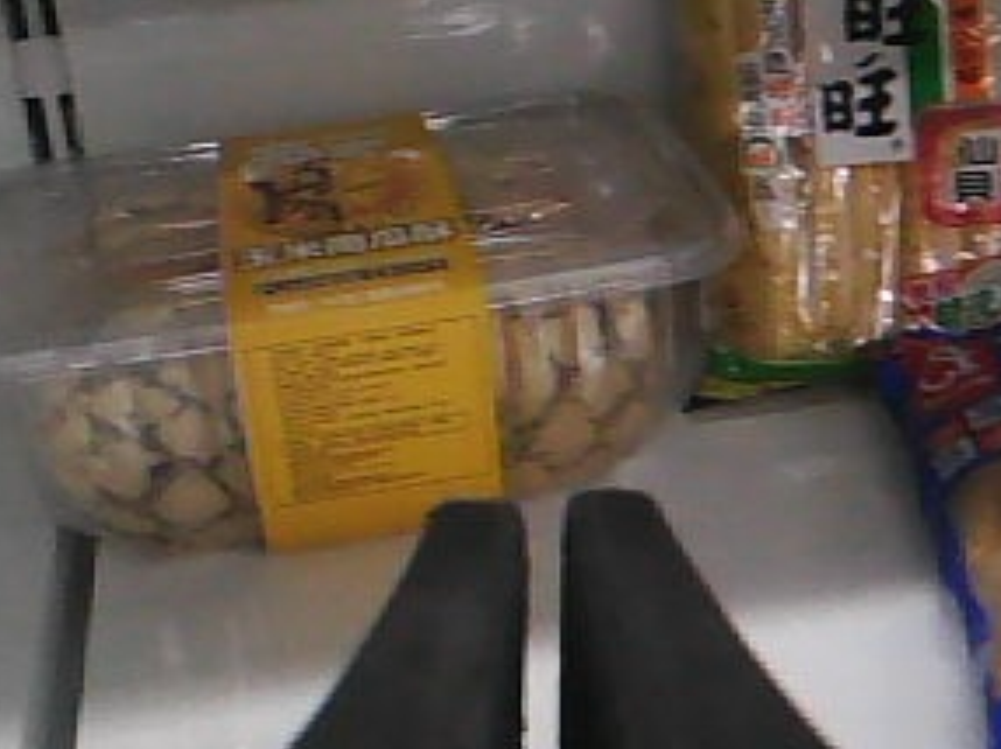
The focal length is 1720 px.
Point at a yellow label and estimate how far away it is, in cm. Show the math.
Location: (348, 250)
Edge pixels: (231, 349), (488, 312)
Apparent size = sqrt((488 - 231)**2 + (349 - 312)**2) = 260 px
True size ~ 7.2 cm
Depth = focal length * true size / apparent size = 1720 * 7.2 / 260 = 47.6 cm
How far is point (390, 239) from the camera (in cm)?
51.1
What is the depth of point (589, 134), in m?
0.602
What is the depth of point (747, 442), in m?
0.570
